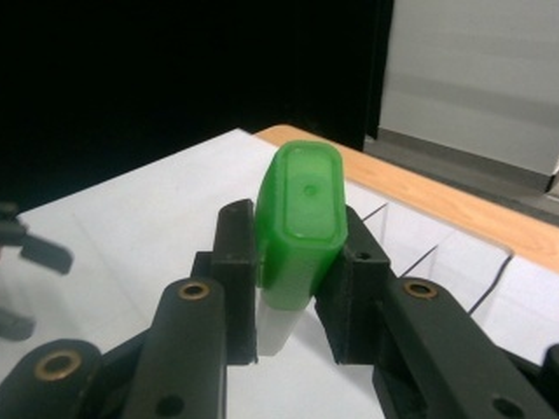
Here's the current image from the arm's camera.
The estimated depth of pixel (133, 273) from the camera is 375 millimetres.
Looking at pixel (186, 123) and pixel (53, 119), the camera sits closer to pixel (53, 119).
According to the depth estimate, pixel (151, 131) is 935 millimetres from the camera.
